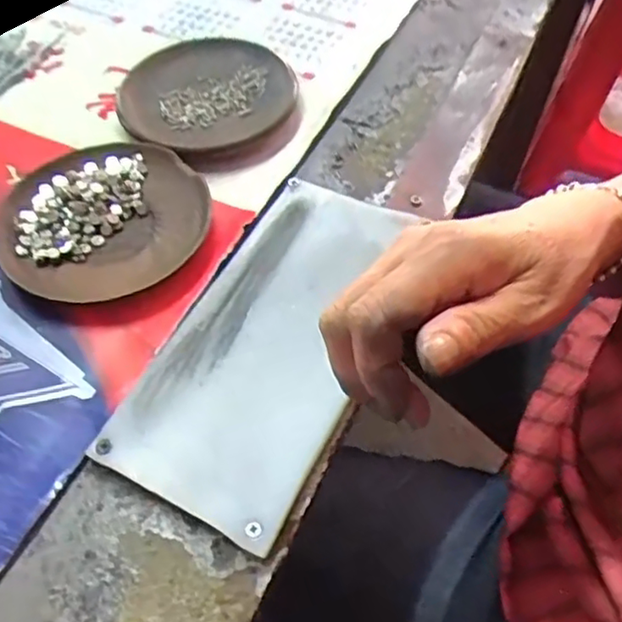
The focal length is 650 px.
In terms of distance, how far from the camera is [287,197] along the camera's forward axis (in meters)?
0.378

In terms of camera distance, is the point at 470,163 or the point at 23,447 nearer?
the point at 23,447

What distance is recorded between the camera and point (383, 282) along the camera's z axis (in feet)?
0.796

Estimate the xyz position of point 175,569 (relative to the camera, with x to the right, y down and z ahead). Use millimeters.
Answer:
(-56, 108, 272)

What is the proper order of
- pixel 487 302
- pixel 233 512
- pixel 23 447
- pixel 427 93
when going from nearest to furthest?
pixel 487 302
pixel 233 512
pixel 23 447
pixel 427 93

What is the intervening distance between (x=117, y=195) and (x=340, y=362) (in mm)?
198

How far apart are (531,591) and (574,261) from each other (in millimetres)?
195

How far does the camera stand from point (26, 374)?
324 mm

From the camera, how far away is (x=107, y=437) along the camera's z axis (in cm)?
29.7

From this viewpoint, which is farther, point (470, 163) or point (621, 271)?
point (470, 163)

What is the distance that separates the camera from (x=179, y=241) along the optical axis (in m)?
0.364

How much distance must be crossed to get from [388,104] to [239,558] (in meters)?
0.303

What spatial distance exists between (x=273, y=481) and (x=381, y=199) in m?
0.184

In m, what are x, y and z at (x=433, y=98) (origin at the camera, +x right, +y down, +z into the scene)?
(0.084, -0.145, 0.444)

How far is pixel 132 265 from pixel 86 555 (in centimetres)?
15.4

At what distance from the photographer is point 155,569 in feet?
0.892

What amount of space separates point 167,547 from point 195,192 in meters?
0.205

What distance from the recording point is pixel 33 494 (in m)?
0.288

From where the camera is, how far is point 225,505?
0.276 meters

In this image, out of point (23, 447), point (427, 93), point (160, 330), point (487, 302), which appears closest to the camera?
point (487, 302)

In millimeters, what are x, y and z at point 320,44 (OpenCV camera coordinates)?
(7, -190, 465)

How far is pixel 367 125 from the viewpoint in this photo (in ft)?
1.396

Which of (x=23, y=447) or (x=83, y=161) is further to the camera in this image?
(x=83, y=161)
